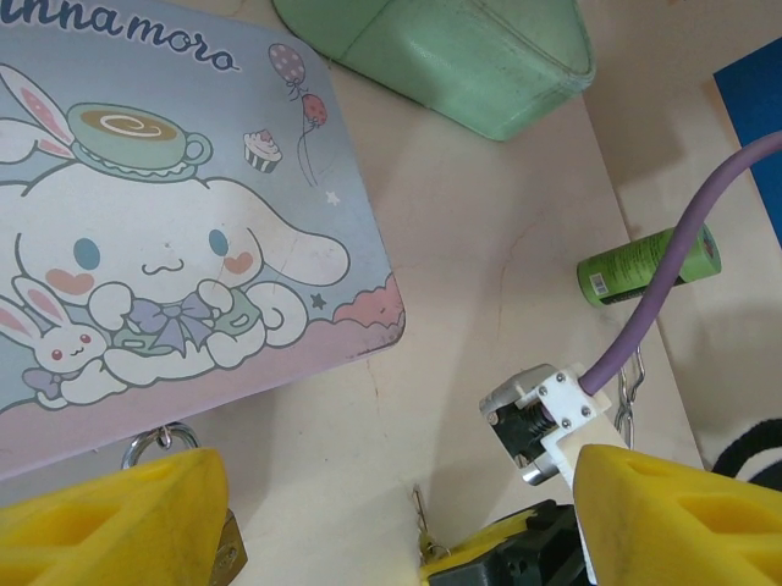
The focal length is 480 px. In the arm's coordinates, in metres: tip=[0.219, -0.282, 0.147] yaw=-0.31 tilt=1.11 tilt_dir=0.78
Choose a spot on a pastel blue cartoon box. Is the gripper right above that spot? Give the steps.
Pastel blue cartoon box: at (193, 263)
Where the gripper would land: (263, 483)
Gap right in the picture: about -0.030 m
Gap up in the picture: about 0.058 m
Picture right, in the arm's axes = (cos(yaw), sin(yaw)) = (cos(-0.31), sin(-0.31)) = (0.952, -0.305)
Picture up, in the arm's axes = (-sin(yaw), cos(yaw)) = (0.305, 0.952)
Move = gap right * picture right + gap up * picture up = -0.030 * (0.952, -0.305) + 0.058 * (0.305, 0.952) = (-0.011, 0.064) m
Target = tip + move = (0.219, -0.282) + (-0.011, 0.064) = (0.208, -0.218) m
Distance to move = sqrt((-0.011)^2 + 0.064^2) = 0.065 m
Lined up (within 0.02 m)? 0.065 >= 0.02, so no
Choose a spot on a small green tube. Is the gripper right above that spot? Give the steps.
Small green tube: at (617, 275)
Where the gripper would land: (263, 483)
Gap right in the picture: about 0.338 m
Gap up in the picture: about 0.190 m
Picture right, in the arm's axes = (cos(yaw), sin(yaw)) = (cos(-0.31), sin(-0.31)) = (0.952, -0.305)
Picture up, in the arm's axes = (-sin(yaw), cos(yaw)) = (0.305, 0.952)
Move = gap right * picture right + gap up * picture up = 0.338 * (0.952, -0.305) + 0.190 * (0.305, 0.952) = (0.380, 0.078) m
Target = tip + move = (0.219, -0.282) + (0.380, 0.078) = (0.599, -0.204) m
Distance to move = sqrt(0.380^2 + 0.078^2) = 0.388 m
Lined up (within 0.02 m)? 0.388 >= 0.02, so no
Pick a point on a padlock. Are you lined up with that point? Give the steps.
Padlock: at (232, 554)
Where the gripper would land: (263, 483)
Gap right in the picture: about 0.021 m, ignoring height (the point only appears left of the landing spot because of the viewpoint)
Gap up in the picture: about -0.020 m
Picture right, in the arm's axes = (cos(yaw), sin(yaw)) = (cos(-0.31), sin(-0.31)) = (0.952, -0.305)
Picture up, in the arm's axes = (-sin(yaw), cos(yaw)) = (0.305, 0.952)
Move = gap right * picture right + gap up * picture up = 0.021 * (0.952, -0.305) + (-0.020) * (0.305, 0.952) = (0.014, -0.025) m
Target = tip + move = (0.219, -0.282) + (0.014, -0.025) = (0.233, -0.307) m
Distance to move = sqrt(0.014^2 + (-0.025)^2) = 0.029 m
Lined up (within 0.02 m)? 0.029 >= 0.02, so no
